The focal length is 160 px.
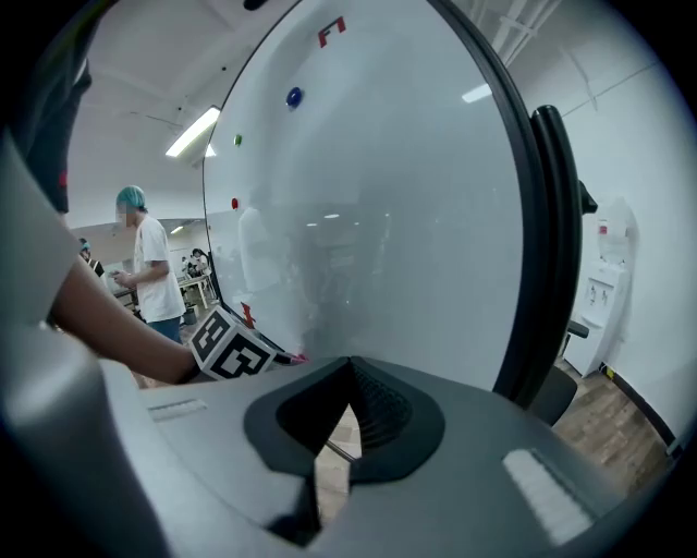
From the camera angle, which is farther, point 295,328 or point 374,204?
point 295,328

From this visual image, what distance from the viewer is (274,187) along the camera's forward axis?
0.799 ft

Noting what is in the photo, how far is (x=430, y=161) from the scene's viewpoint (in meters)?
0.11

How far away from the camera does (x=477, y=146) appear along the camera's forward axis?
0.272 feet

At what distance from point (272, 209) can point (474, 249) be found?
29.2 centimetres

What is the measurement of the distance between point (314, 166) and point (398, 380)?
0.749ft

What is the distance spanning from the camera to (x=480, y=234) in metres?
0.10

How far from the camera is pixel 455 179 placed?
0.332ft

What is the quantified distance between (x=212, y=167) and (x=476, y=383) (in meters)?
1.02

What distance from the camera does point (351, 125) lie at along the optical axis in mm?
136

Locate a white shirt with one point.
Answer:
(151,277)

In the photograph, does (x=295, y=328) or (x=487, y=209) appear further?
(x=295, y=328)

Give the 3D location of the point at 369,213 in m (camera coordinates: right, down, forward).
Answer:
(0.019, -0.062, 0.155)

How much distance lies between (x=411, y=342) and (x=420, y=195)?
5.61 inches

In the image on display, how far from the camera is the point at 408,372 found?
0.262 ft

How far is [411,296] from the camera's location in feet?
0.49

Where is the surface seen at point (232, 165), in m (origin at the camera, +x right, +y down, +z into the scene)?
(-0.333, -0.314, 0.354)
